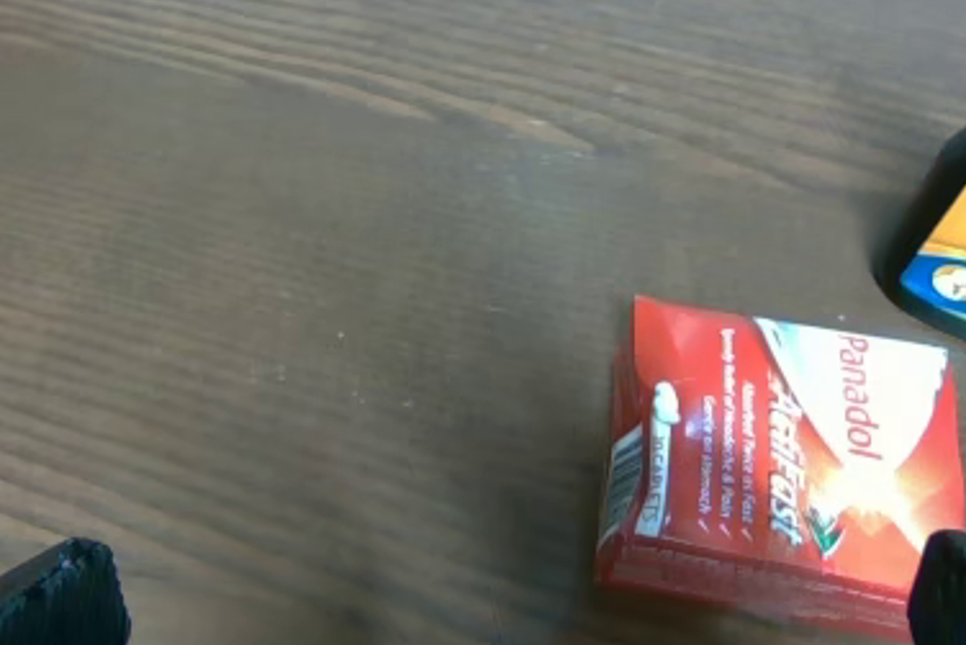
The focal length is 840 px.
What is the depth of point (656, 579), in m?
0.201
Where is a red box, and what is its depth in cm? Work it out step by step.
Position in the image: (784, 479)
Edges: (616, 442), (963, 500)
Size in the image = sqrt((963 - 616)**2 + (500 - 442)**2) = 352 px
Physical size ~ 8.2 cm
Distance from the camera = focal length * physical size / size in the image = 840 * 8.2 / 352 = 19.6 cm
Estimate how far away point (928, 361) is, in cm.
21.7
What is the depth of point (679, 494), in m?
0.191
